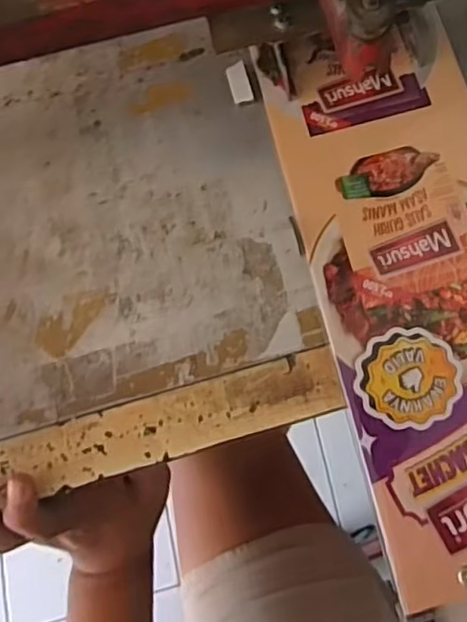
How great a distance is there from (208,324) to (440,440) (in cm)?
14.1

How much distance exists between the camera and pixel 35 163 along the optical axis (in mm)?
392

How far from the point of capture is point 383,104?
1.173 feet

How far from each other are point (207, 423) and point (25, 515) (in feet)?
0.32

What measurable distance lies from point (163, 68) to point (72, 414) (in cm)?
21.4

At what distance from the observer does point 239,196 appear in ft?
1.20

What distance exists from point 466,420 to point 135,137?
0.25m

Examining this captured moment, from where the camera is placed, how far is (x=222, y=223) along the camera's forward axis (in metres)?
0.36

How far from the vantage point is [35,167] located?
1.285ft

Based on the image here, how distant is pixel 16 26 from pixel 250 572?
1.543ft

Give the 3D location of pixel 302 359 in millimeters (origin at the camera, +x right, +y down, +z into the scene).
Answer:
(41, 25, 349)

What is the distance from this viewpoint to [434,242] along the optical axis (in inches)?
13.24

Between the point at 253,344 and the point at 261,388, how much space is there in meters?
0.03

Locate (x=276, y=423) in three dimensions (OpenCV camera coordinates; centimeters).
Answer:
(2.6, 5.8, 34.7)

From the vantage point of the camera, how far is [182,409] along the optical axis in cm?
35.7

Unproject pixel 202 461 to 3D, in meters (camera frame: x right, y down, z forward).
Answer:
(-0.022, 0.138, 0.629)

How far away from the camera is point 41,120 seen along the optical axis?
39.8 cm

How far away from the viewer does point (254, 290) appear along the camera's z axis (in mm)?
355
